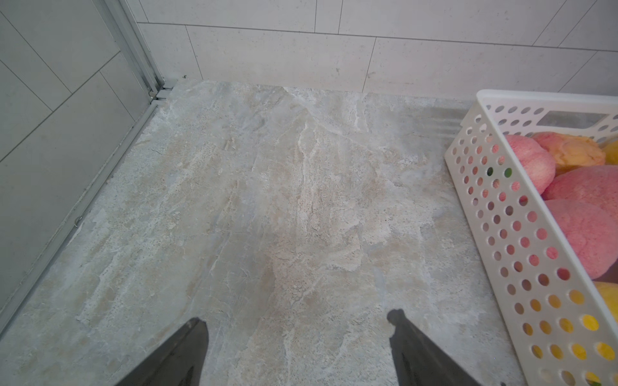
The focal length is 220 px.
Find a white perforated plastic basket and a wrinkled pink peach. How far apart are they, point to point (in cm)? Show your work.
White perforated plastic basket: at (516, 231), depth ≈ 19.4 cm
Wrinkled pink peach: at (537, 161), depth ≈ 20.9 cm
Offset across the image ≈ 7.1 cm
Depth offset = 20.9 − 19.4 = 1.5 cm
Total distance = √(offset across the image² + depth offset²) = √(7.1² + 1.5²) = 7.3 cm
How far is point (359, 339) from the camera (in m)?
0.186
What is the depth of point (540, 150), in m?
0.214
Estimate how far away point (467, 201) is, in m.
0.247
